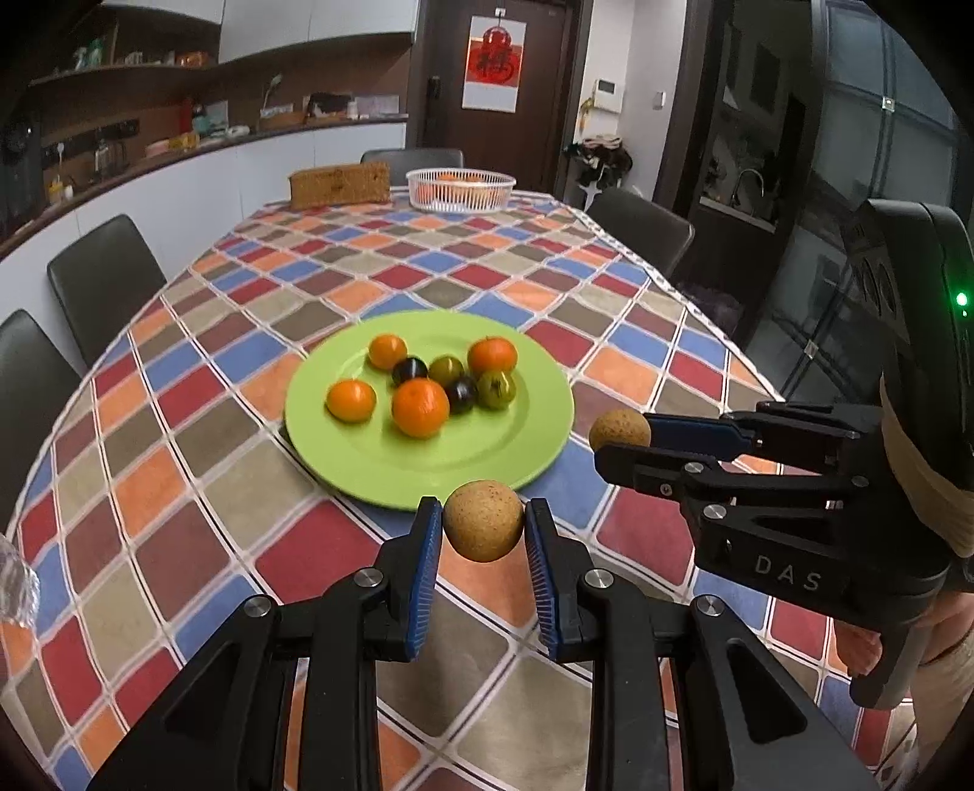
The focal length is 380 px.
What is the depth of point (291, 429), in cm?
23.4
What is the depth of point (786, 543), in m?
0.064
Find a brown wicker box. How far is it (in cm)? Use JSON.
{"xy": [339, 185], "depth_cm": 73.9}
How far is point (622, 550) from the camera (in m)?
0.215
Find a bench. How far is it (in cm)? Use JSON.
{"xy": [201, 499], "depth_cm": 20.4}
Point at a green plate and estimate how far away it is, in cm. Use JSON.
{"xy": [378, 463], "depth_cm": 23.4}
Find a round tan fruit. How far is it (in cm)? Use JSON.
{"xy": [483, 519], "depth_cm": 11.2}
